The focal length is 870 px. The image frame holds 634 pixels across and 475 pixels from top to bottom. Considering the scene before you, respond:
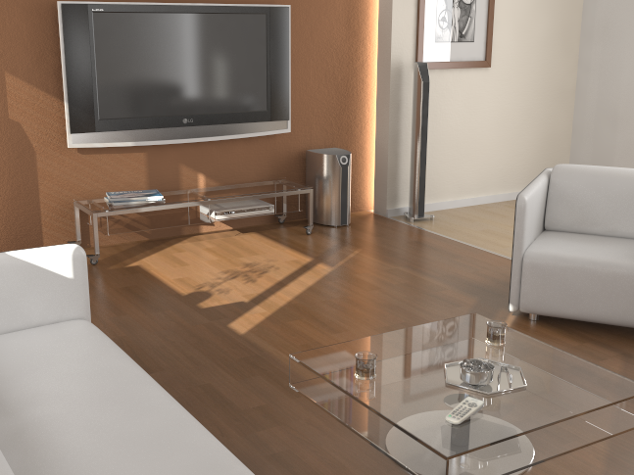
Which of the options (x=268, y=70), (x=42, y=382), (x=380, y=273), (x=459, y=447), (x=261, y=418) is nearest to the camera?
(x=459, y=447)

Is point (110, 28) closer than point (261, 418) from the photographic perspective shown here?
No

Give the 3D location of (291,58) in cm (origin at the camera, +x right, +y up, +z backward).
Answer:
(-18, 128, -623)

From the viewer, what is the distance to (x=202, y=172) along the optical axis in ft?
19.9

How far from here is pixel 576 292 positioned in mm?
4204

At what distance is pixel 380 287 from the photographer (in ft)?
16.2

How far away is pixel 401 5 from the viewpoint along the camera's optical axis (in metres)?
6.33

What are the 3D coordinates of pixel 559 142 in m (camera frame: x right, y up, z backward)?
(2.09, 0.82, -7.49)

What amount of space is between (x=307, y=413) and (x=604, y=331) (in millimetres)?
1731

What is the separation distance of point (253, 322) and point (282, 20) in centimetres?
254

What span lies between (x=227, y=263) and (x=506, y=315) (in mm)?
1798

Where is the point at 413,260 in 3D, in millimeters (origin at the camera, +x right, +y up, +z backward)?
(610, -144, -5507)

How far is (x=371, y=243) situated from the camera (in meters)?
5.90

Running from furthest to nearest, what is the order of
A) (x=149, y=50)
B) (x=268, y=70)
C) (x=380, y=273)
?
(x=268, y=70)
(x=149, y=50)
(x=380, y=273)

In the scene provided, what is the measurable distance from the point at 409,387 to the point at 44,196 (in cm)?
341

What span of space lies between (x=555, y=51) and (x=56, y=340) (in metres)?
5.41

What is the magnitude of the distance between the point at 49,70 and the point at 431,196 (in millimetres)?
3032

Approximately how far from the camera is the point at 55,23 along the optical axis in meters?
5.34

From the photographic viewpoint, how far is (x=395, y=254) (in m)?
5.64

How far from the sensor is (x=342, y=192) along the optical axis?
20.6 feet

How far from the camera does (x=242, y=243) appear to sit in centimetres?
588

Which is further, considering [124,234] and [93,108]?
[124,234]

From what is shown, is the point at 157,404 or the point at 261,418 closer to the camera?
the point at 157,404
